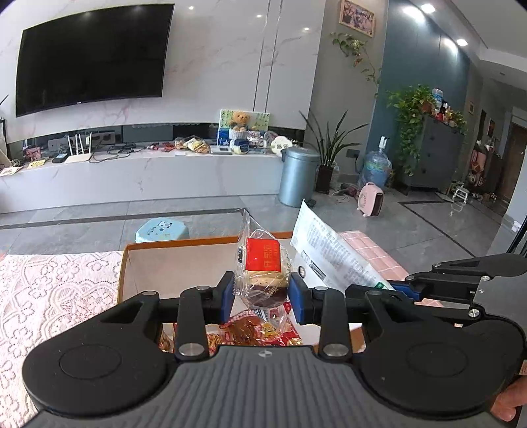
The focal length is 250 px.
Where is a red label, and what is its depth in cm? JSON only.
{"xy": [262, 252], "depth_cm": 14.2}
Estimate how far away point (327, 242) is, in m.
0.195
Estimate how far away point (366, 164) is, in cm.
231.0
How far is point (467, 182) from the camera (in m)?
3.465
